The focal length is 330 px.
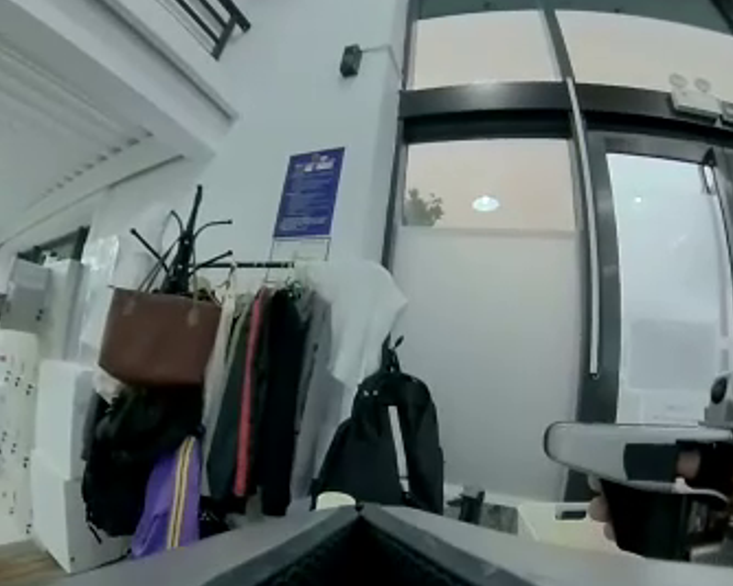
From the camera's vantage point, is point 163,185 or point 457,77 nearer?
point 457,77

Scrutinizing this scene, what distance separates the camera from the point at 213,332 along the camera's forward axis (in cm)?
97.9

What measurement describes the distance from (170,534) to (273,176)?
5.148 feet

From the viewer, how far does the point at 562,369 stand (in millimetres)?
1266

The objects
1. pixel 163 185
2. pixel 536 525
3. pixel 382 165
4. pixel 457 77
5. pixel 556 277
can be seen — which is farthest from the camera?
pixel 163 185

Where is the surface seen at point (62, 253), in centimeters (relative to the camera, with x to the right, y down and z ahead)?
(-327.5, -55.2, 283.4)

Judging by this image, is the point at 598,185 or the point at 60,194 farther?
the point at 60,194

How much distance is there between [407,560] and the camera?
7.0 centimetres

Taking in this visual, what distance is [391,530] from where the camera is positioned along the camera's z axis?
8.0cm

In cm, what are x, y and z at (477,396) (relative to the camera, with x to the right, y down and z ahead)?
(49.0, 44.2, 136.1)

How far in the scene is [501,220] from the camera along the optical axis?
1554mm

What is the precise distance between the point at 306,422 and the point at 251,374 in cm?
22.3

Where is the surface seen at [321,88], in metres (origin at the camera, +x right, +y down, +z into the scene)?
(-0.232, -1.115, 1.683)

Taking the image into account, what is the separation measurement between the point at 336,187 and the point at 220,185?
75.2 cm

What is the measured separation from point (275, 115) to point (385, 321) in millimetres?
1415

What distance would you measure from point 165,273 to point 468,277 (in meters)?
1.261

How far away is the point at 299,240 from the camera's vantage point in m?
1.435

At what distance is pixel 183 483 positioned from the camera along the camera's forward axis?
804 mm

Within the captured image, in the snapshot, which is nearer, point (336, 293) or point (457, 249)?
point (336, 293)

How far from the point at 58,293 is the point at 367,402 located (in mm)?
1851

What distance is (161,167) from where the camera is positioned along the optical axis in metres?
2.053

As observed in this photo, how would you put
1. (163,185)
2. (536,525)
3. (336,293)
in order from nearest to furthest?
(536,525)
(336,293)
(163,185)

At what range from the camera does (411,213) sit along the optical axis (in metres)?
1.722
